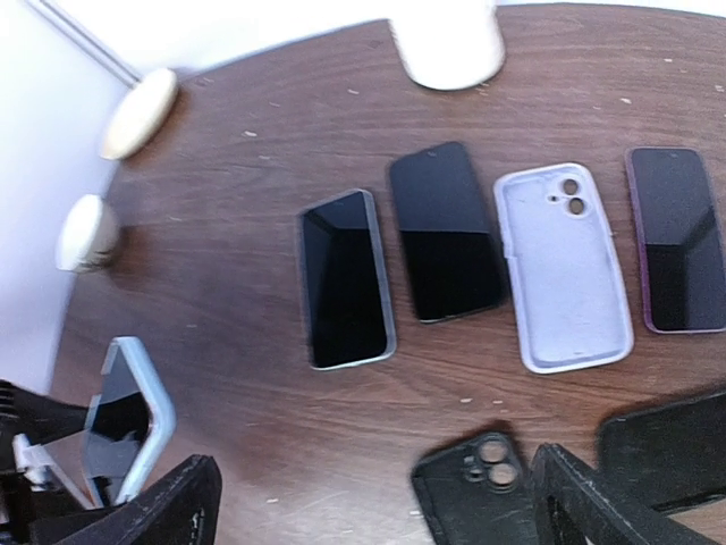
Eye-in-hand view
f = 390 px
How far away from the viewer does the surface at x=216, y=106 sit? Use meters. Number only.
0.502

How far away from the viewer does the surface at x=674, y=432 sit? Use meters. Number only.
0.180

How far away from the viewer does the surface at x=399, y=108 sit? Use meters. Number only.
0.360

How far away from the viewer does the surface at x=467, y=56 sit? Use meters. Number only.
0.302

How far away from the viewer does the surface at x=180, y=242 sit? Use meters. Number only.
0.424

